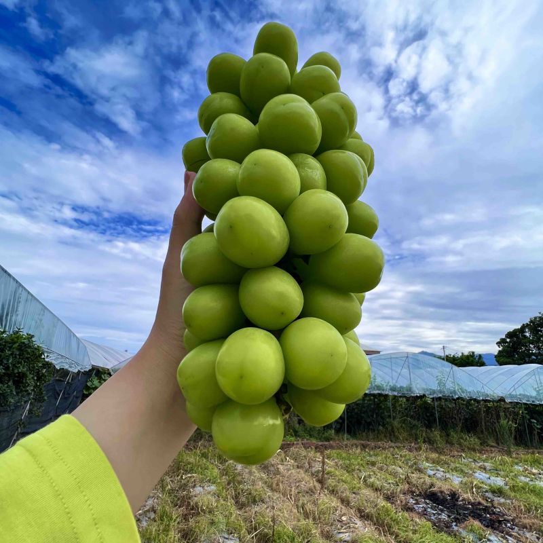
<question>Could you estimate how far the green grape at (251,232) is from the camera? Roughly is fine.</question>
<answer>23 cm</answer>
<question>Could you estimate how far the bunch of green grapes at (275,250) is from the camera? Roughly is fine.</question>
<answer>23 cm</answer>
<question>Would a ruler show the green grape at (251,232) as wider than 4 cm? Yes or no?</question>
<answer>no</answer>
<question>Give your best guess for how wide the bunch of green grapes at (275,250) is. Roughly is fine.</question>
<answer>9 cm</answer>
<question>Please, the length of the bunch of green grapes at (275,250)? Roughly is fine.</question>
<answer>20 cm</answer>
